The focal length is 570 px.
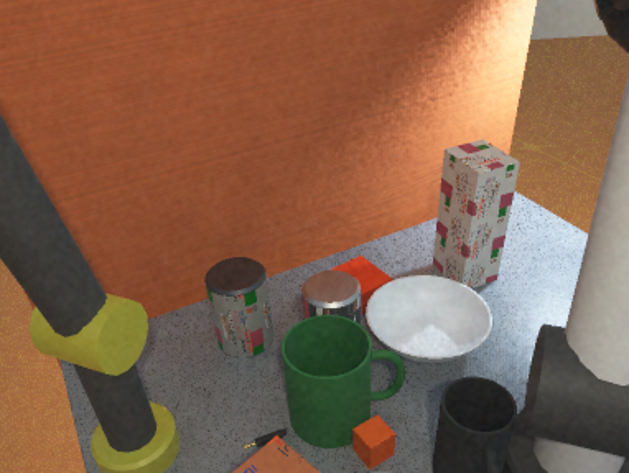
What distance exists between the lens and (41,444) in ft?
4.48

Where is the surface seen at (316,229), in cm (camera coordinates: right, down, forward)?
(0.3, -0.9, 90.1)

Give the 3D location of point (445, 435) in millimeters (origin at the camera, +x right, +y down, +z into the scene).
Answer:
(120, 183, 514)

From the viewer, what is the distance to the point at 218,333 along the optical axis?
2.310ft

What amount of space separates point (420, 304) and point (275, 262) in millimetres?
245

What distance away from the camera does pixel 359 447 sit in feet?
1.89

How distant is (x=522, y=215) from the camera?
37.61 inches

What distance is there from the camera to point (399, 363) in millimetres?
587

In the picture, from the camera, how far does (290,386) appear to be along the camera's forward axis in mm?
571

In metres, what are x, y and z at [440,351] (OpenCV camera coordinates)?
(0.155, 0.143, 0.702)

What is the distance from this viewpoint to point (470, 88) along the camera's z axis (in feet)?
2.98

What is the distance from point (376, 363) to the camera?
2.285 ft

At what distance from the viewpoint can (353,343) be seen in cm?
61.6
